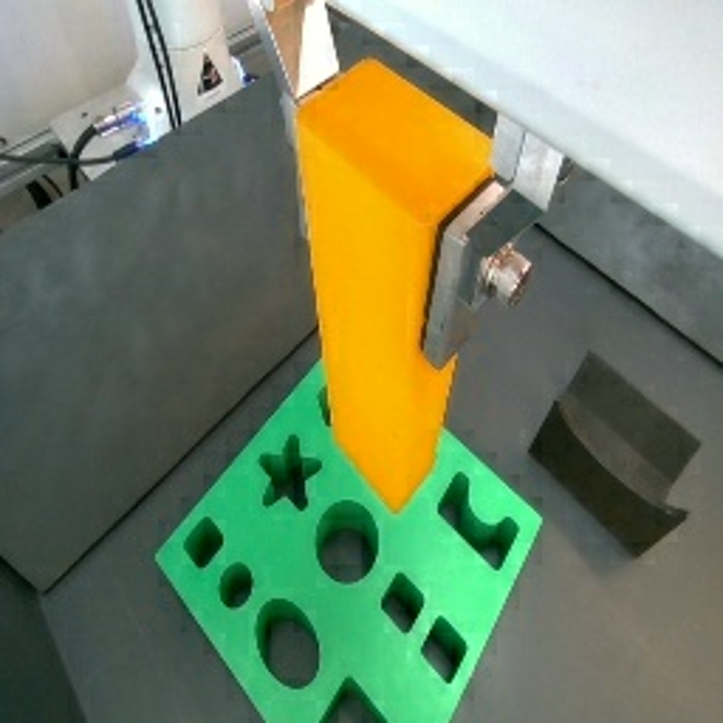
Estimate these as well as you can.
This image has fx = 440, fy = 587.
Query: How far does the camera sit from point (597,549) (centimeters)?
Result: ~41.3 cm.
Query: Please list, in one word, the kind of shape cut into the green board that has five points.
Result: Star
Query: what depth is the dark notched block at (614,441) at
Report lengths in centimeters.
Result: ~45.8 cm.
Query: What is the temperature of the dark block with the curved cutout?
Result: The photo cannot show the temperature of that block.
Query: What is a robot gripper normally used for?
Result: Grasping and holding objects
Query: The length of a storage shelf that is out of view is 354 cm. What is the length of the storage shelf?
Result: The storage shelf is 354 cm long.
